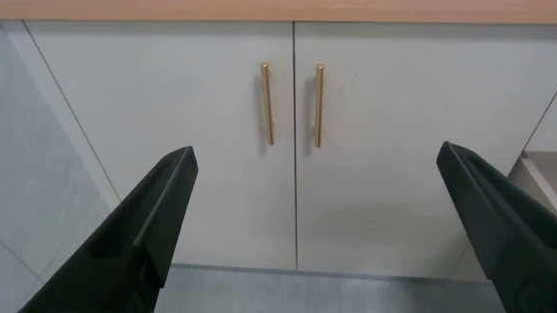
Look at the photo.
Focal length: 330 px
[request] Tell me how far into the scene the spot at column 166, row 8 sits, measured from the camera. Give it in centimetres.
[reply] 43.4 centimetres.
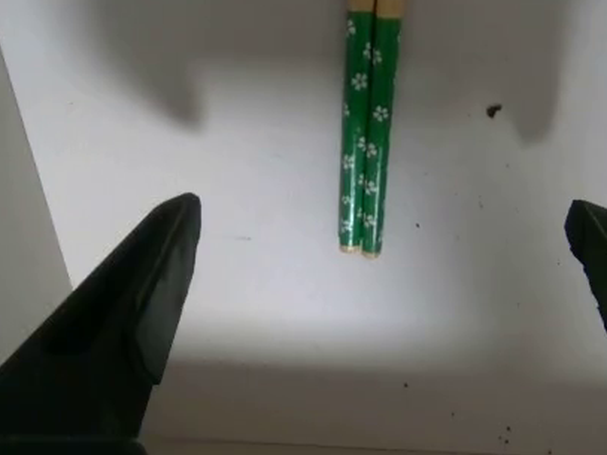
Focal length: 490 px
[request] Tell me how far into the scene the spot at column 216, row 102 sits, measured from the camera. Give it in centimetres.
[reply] 15.7 centimetres.
